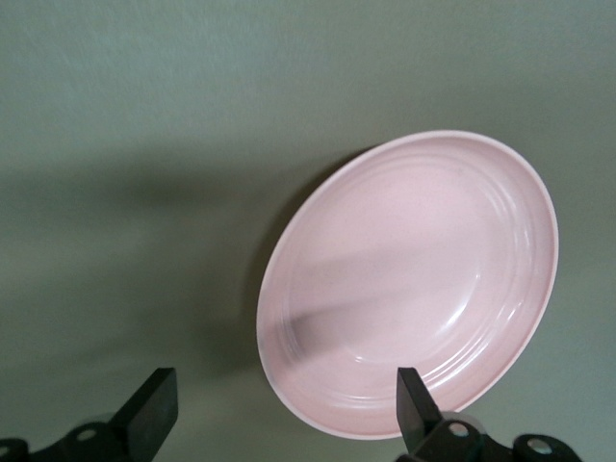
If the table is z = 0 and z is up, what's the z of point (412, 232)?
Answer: Approx. 0.0 cm
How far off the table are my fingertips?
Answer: Approx. 5.6 cm
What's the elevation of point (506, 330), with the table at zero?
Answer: Approx. 1.8 cm
